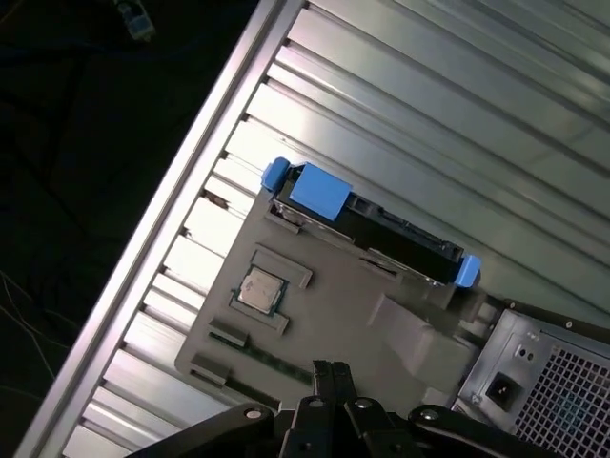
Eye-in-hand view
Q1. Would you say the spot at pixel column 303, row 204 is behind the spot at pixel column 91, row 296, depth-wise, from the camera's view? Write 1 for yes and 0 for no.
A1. 0

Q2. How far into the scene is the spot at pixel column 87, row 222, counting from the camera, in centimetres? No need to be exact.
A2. 113 cm

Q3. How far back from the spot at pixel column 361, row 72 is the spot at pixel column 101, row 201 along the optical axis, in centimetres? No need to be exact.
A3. 78 cm

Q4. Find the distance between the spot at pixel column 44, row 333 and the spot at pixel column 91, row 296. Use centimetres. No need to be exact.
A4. 19 cm

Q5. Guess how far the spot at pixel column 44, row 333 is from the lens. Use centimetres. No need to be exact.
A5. 115 cm

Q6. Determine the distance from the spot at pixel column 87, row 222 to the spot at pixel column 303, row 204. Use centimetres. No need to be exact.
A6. 115 cm

